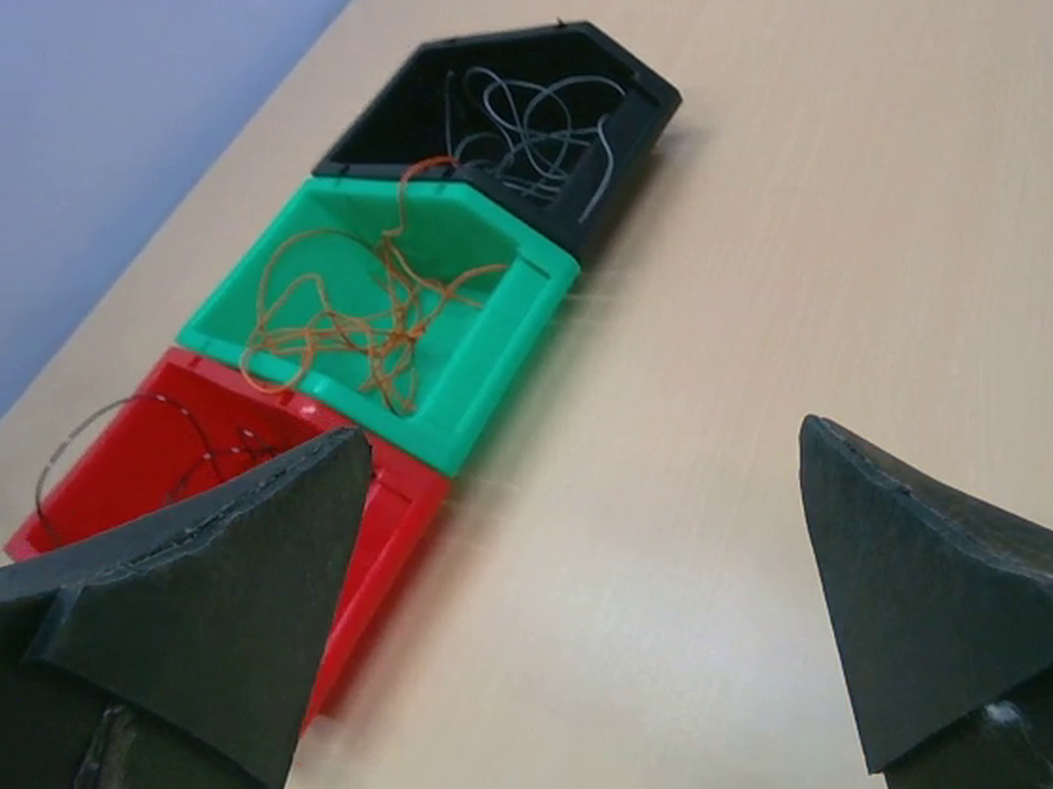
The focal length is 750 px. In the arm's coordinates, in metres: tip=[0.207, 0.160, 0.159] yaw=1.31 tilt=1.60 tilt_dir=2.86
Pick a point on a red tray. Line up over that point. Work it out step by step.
Red tray: pixel (148, 461)
Going straight down, the gripper lands at: (782, 660)
Gap right in the image ~ -0.293 m
Gap up in the image ~ 0.124 m
Image right, in the arm's axes = (cos(yaw), sin(yaw)) = (cos(1.31), sin(1.31)) = (0.258, 0.966)
Image up, in the arm's axes = (-sin(yaw), cos(yaw)) = (-0.966, 0.258)
Move = gap right * image right + gap up * image up = -0.293 * (0.258, 0.966) + 0.124 * (-0.966, 0.258) = (-0.195, -0.251) m
Goal = tip + move = (0.207, 0.160) + (-0.195, -0.251) = (0.012, -0.091) m
Distance to move = sqrt((-0.195)**2 + (-0.251)**2) = 0.318 m
Already lined up (within 0.02 m)? 0.318 >= 0.02, so no
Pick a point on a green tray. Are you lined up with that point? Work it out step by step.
Green tray: pixel (472, 350)
Going straight down, the gripper lands at: (782, 660)
Gap right in the image ~ -0.106 m
Gap up in the image ~ 0.138 m
Image right, in the arm's axes = (cos(yaw), sin(yaw)) = (cos(1.31), sin(1.31)) = (0.258, 0.966)
Image up, in the arm's axes = (-sin(yaw), cos(yaw)) = (-0.966, 0.258)
Move = gap right * image right + gap up * image up = -0.106 * (0.258, 0.966) + 0.138 * (-0.966, 0.258) = (-0.161, -0.067) m
Goal = tip + move = (0.207, 0.160) + (-0.161, -0.067) = (0.046, 0.093) m
Distance to move = sqrt((-0.161)**2 + (-0.067)**2) = 0.174 m
Lined up (within 0.02 m)? 0.174 >= 0.02, so no
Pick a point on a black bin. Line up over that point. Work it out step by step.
Black bin: pixel (548, 114)
Going straight down, the gripper lands at: (782, 660)
Gap right in the image ~ -0.080 m
Gap up in the image ~ 0.327 m
Image right, in the arm's axes = (cos(yaw), sin(yaw)) = (cos(1.31), sin(1.31)) = (0.258, 0.966)
Image up, in the arm's axes = (-sin(yaw), cos(yaw)) = (-0.966, 0.258)
Move = gap right * image right + gap up * image up = -0.080 * (0.258, 0.966) + 0.327 * (-0.966, 0.258) = (-0.337, 0.007) m
Goal = tip + move = (0.207, 0.160) + (-0.337, 0.007) = (-0.130, 0.167) m
Distance to move = sqrt((-0.337)**2 + 0.007**2) = 0.337 m
Already lined up (within 0.02 m)? 0.337 >= 0.02, so no
